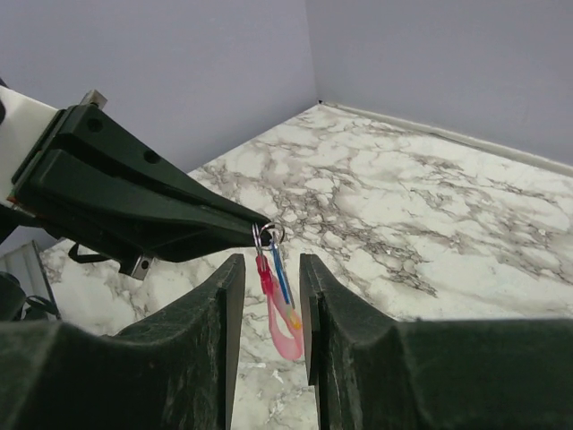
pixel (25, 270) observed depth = 0.60 meters
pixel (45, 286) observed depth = 0.56 meters
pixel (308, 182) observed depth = 0.65 meters
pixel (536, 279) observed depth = 0.42 meters
